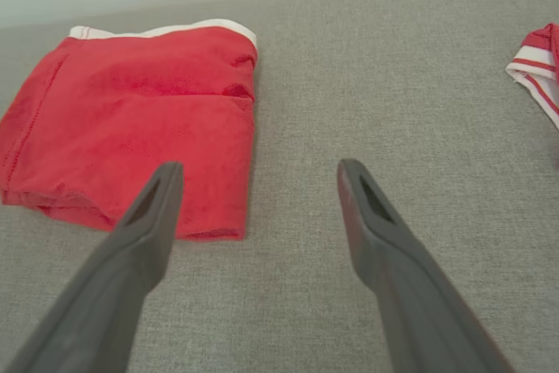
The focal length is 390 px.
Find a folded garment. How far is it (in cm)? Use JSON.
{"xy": [130, 117], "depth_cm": 23.6}
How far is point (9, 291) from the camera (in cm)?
22.6
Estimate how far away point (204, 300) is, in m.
0.205
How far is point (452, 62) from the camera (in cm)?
27.9
